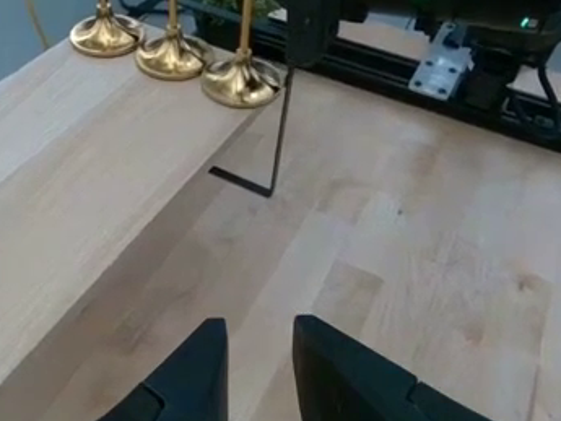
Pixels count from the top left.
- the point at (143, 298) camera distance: 45.9 cm
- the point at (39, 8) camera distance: 240.9 cm
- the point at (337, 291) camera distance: 49.1 cm
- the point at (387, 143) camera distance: 65.0 cm
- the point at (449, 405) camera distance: 7.0 cm
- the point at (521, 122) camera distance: 67.4 cm
